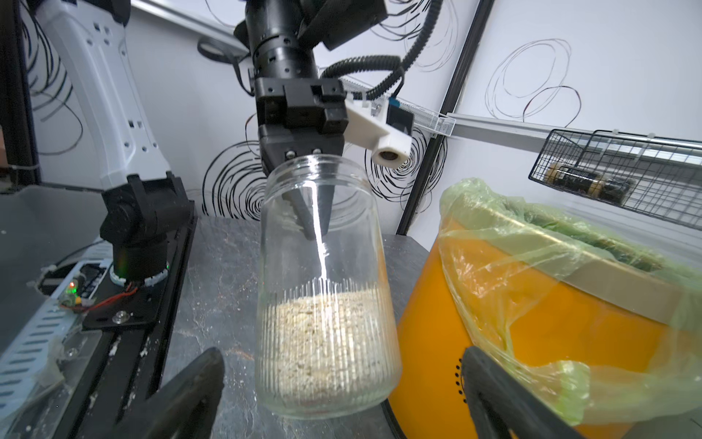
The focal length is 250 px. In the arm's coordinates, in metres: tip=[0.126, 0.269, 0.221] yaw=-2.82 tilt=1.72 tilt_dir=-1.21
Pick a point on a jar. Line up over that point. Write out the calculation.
Jar: at (327, 349)
Going straight down, the gripper lands at: (333, 396)
Offset right in the picture ≈ -0.005 m
Offset up in the picture ≈ 0.012 m
Picture right, in the arm's axes = (cos(yaw), sin(yaw)) = (cos(-2.82), sin(-2.82)) = (-0.949, -0.316)
Picture up, in the arm's axes = (-sin(yaw), cos(yaw)) = (0.316, -0.949)
Move = offset right × picture right + offset up × picture up = -0.005 × (-0.949, -0.316) + 0.012 × (0.316, -0.949) = (0.009, -0.010) m
New position = tip + move = (0.126, 0.269) + (0.009, -0.010) = (0.135, 0.259) m
Length of the move = √(0.009² + (-0.010)²) = 0.013 m
Lined up before the move (within 0.02 m)? 0.013 < 0.02, so yes
